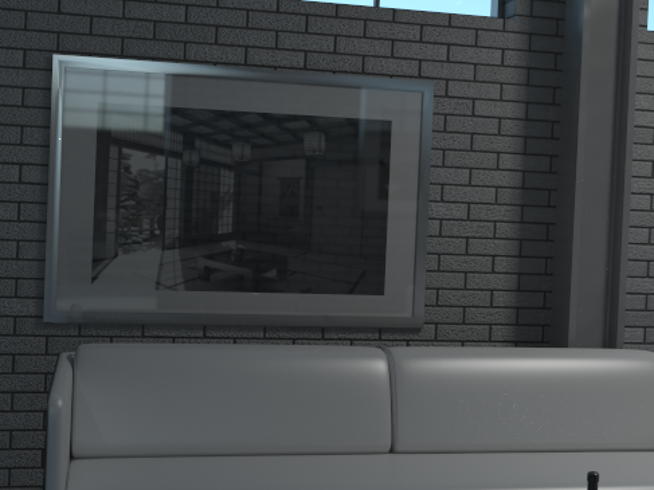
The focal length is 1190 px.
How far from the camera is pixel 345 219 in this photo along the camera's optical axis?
4.80 metres

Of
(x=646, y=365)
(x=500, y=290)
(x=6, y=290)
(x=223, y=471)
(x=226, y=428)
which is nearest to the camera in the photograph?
(x=223, y=471)

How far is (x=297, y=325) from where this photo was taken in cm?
478

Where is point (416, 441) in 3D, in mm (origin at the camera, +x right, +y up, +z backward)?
(307, -667, -4047)

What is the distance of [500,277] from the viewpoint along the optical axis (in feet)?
16.2

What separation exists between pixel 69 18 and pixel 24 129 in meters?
0.45

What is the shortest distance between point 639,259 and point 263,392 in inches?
76.0

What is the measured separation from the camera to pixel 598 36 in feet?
15.6

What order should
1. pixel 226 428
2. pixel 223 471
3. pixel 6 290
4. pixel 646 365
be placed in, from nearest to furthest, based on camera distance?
pixel 223 471 → pixel 226 428 → pixel 646 365 → pixel 6 290

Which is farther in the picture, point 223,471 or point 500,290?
point 500,290

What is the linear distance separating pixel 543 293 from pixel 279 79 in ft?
4.64

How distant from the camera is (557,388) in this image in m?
4.19

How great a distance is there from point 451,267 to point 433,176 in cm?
39

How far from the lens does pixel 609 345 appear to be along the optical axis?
189 inches

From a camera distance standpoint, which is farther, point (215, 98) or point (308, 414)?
point (215, 98)

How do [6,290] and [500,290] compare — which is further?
[500,290]

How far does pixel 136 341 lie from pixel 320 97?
47.1 inches

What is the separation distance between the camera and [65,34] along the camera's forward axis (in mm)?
4582

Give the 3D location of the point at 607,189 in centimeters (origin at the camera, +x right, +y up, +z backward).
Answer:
(114, 22, -478)

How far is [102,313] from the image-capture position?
464cm

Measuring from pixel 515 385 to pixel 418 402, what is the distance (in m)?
0.36

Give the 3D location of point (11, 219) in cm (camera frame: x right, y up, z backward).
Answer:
(-118, 10, -458)

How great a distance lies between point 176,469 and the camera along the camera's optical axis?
3694 millimetres
